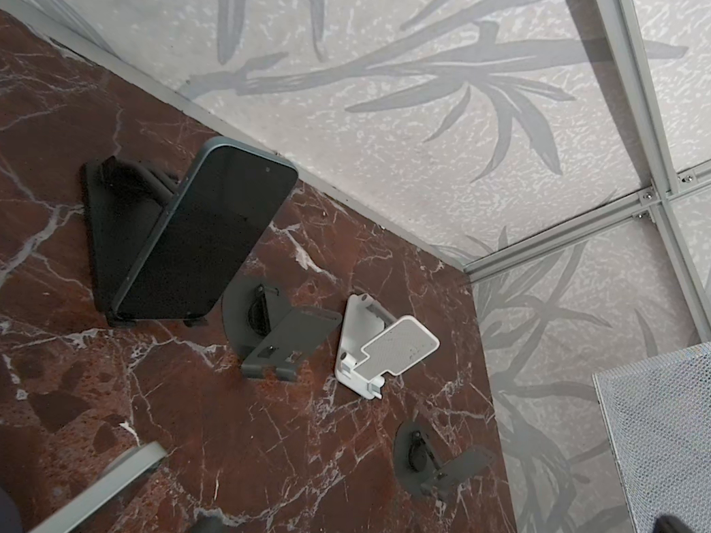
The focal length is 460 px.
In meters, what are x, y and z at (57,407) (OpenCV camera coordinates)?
(-0.182, 0.084, 0.326)

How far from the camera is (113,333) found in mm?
366

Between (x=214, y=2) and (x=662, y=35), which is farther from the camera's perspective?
(x=662, y=35)

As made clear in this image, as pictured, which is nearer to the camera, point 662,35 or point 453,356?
point 662,35

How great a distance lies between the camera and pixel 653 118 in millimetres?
523

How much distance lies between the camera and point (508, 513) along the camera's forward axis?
0.694 metres

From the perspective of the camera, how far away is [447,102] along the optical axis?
551 mm

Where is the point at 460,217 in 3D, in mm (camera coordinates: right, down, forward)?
(187, -79, 776)

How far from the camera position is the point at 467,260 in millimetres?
910

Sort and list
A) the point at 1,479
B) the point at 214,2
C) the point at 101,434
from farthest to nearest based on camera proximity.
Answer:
the point at 214,2, the point at 101,434, the point at 1,479

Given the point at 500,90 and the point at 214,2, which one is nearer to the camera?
the point at 214,2

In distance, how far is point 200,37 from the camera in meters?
0.466

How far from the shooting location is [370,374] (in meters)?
0.529

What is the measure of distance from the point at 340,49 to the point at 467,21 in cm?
13.1

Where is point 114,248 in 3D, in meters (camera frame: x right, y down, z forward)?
(-0.173, -0.012, 0.381)

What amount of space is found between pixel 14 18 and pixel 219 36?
0.145 meters

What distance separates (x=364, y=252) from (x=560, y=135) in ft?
1.037

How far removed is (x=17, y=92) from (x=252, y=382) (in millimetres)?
265

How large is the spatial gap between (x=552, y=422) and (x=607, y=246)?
1.029 feet

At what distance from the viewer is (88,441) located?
1.089ft

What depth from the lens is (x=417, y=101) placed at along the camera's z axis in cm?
54.6

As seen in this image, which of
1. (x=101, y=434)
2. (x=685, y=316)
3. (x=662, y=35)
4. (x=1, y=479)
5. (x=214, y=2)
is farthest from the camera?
(x=685, y=316)

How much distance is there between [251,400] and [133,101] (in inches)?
10.51
